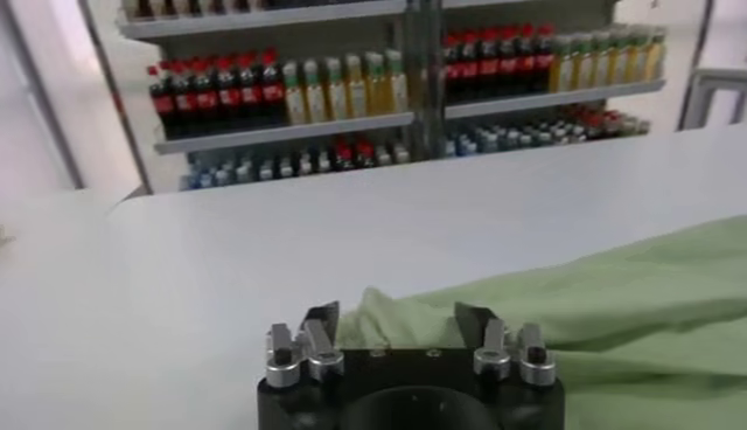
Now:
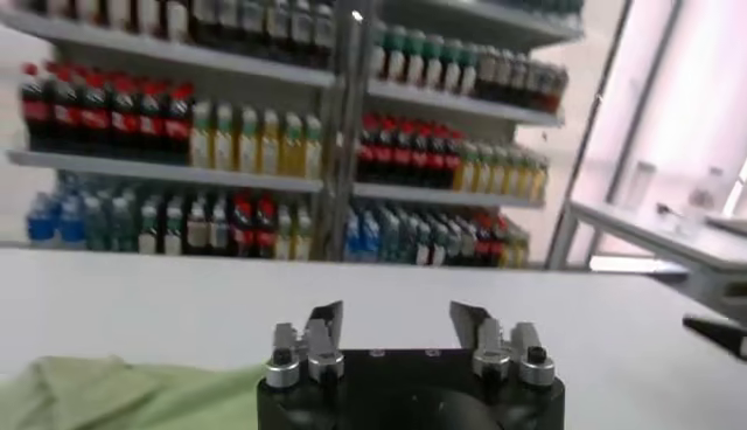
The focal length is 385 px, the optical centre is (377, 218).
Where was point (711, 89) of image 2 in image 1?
out of view
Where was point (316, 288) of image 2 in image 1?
[442, 180]
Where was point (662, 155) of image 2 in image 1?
out of view
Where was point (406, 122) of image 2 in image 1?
[487, 30]
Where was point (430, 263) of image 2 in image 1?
hidden
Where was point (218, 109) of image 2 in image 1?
[304, 64]
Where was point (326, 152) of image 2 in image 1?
[410, 81]
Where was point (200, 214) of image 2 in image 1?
[308, 167]
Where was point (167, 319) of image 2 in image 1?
[325, 217]
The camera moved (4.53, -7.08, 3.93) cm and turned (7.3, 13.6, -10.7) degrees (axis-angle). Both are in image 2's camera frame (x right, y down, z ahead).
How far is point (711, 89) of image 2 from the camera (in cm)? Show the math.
Match in image 1: out of view, so can't triangulate
Depth by eye: about 235.9 cm
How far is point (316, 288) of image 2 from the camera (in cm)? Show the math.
Match in image 1: (442, 180)
Lens distortion: small
Corrected for the turn = (442, 180) rotated by (-7.3, -13.6, 10.7) degrees = (352, 233)
Disparity in y = 233 - 288 = -55 px
Pixels from centre = 233 - 218 = 15 px
Depth = (focal length * move down - pixels from centre * move ahead) / disparity = (385 * (-7.08) - 15 * 3.93) / (-55) = (-2725.8 - 58.95) / (-55) = -2784.75 / (-55) = 50.6 cm
